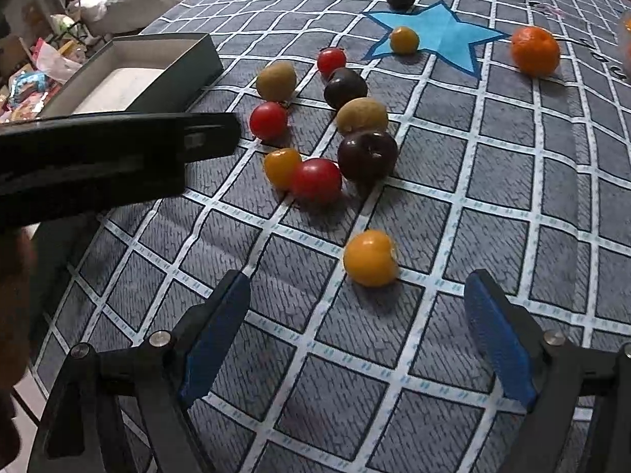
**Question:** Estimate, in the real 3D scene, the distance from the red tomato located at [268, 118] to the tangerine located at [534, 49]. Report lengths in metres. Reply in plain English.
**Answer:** As the crow flies, the red tomato located at [268, 118] to the tangerine located at [534, 49] is 0.182 metres.

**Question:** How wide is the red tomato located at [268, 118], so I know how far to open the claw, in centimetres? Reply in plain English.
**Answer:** To fit around the red tomato located at [268, 118], the fingers should spread 2.2 centimetres.

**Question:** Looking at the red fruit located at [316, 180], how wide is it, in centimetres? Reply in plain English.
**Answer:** The estimated width of the red fruit located at [316, 180] is 2.3 centimetres.

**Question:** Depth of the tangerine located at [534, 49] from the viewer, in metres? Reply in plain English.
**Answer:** The estimated depth of the tangerine located at [534, 49] from the camera is 0.175 metres.

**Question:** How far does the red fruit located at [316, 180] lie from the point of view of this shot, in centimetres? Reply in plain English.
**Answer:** From the viewpoint of this photo, the red fruit located at [316, 180] is 13.8 centimetres away.

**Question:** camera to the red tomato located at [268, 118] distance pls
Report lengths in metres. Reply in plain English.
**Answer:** In this image, the depth of the red tomato located at [268, 118] is roughly 0.166 metres.

